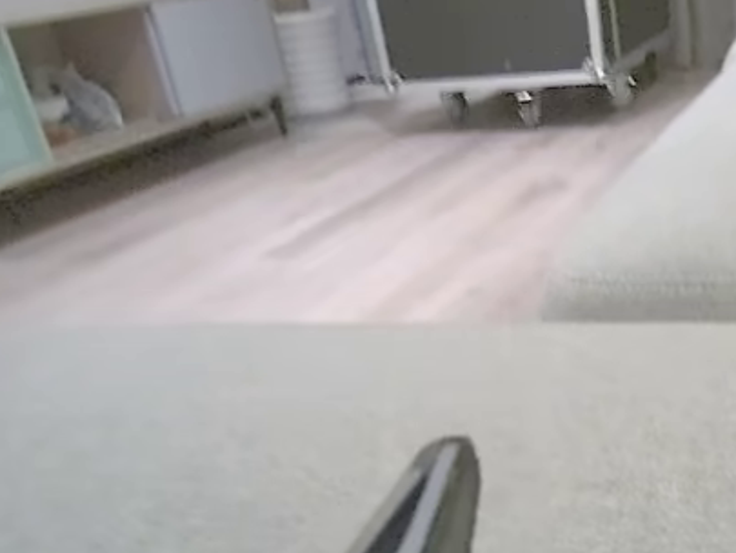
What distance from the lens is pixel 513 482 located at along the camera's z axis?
320 mm

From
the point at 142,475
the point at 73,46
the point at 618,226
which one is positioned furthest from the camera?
the point at 73,46

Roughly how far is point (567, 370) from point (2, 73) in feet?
7.691

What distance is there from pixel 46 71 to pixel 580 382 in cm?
274.9

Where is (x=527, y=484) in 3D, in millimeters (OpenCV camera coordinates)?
(55, 74, 318)

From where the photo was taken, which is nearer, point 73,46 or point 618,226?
point 618,226

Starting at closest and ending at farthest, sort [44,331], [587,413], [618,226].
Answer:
1. [587,413]
2. [44,331]
3. [618,226]

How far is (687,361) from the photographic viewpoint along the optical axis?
0.388 m

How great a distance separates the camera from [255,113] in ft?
11.899

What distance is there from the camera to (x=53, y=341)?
0.613 m

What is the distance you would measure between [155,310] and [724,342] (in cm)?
157.8

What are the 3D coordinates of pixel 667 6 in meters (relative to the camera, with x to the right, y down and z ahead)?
(1.100, -1.025, 3.331)

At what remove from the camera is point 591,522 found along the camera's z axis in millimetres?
287

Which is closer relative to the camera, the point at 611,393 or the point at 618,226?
the point at 611,393

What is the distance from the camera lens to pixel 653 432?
33.2 cm

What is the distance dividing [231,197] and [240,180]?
0.205 metres

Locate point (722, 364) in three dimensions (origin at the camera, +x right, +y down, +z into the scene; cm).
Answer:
(15.4, 3.7, 37.7)

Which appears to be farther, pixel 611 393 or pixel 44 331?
pixel 44 331

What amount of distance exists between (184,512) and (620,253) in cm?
40.8

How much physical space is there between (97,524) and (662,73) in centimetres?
338.8

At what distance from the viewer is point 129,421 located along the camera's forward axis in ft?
1.490

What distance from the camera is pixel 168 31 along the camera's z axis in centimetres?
293.1

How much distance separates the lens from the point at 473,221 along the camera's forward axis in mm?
2043
